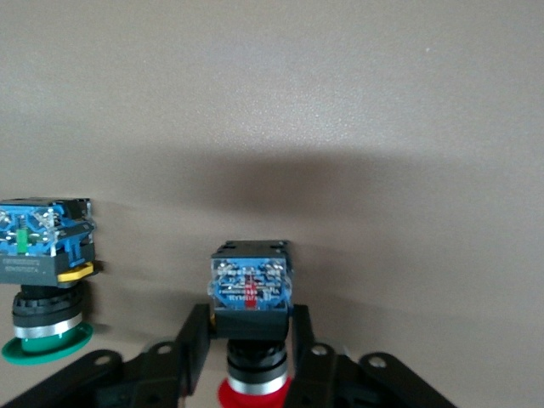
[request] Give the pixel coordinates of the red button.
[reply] (252, 326)
